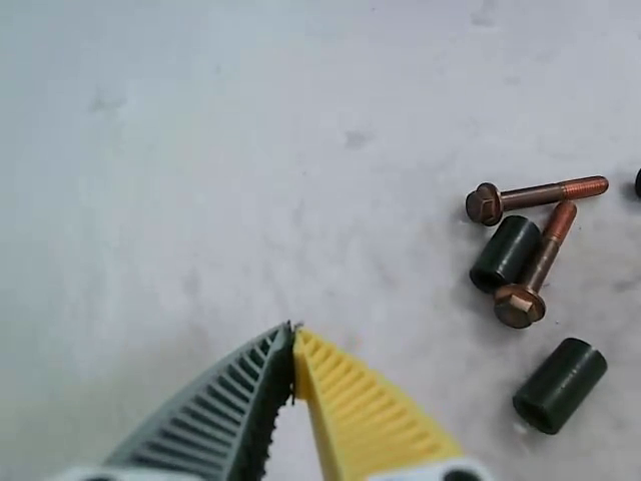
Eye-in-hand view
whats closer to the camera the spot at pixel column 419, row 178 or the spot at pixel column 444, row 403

spot at pixel column 444, row 403

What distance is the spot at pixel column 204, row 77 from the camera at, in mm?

287

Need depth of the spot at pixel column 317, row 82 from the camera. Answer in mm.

280

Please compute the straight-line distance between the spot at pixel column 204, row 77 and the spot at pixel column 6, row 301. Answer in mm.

168

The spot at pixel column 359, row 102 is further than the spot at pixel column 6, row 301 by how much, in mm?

53

